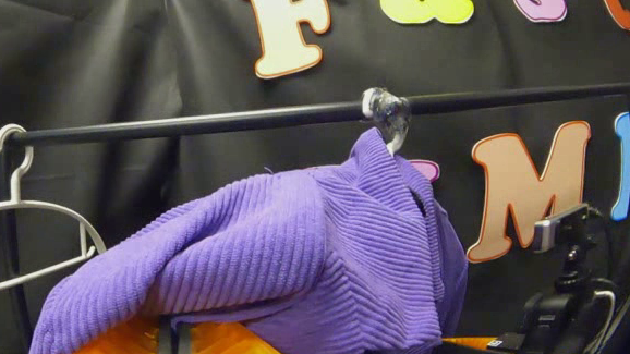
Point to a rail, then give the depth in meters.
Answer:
[242,120], 0.273 meters

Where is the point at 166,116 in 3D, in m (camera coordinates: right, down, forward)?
(-0.339, -0.159, 0.735)

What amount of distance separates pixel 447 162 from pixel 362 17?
39.2 centimetres

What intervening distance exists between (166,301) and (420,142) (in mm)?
659

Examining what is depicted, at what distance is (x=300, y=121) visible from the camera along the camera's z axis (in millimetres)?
281

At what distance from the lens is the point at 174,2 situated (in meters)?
0.814

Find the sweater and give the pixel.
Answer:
(286,259)

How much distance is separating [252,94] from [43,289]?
25.21 inches

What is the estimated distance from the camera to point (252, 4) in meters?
0.757

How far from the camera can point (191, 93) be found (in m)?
0.791

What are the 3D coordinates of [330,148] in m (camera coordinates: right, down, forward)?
(0.034, -0.066, 0.736)

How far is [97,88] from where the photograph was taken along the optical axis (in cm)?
57.6

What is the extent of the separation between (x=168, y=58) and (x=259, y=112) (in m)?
0.662

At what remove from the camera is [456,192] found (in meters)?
0.683

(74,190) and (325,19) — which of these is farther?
(325,19)

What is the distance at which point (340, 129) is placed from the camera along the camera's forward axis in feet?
2.396

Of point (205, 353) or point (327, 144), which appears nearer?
point (205, 353)

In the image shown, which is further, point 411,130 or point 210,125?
point 411,130

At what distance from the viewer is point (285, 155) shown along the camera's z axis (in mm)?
758
